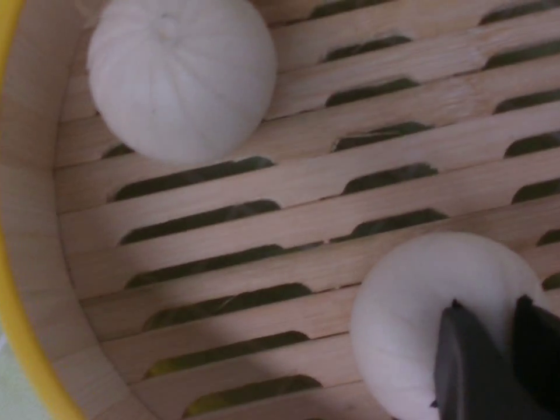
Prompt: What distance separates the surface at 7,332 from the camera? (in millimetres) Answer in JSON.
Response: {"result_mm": 129}

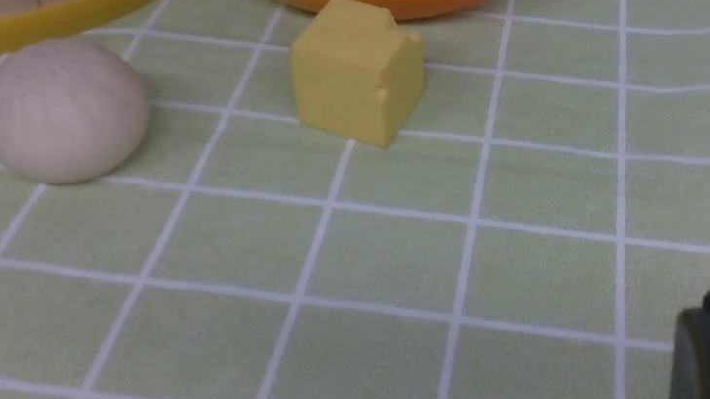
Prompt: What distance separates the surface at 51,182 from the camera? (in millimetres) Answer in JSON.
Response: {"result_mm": 307}

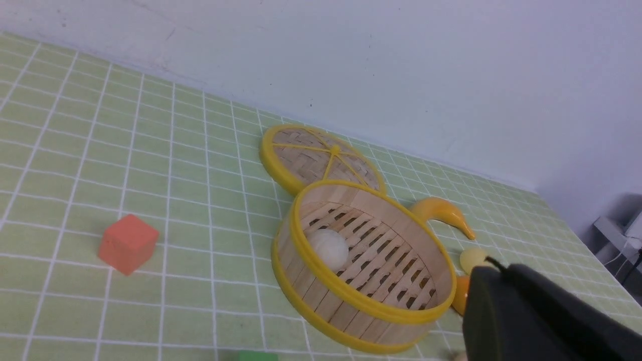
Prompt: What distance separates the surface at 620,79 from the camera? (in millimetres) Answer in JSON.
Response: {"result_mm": 1001}

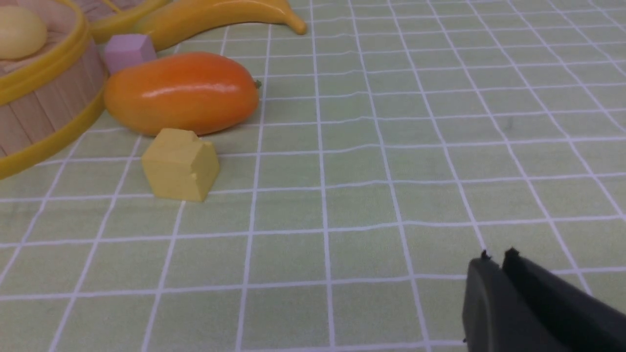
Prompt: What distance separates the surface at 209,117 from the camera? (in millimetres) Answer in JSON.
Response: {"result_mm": 334}

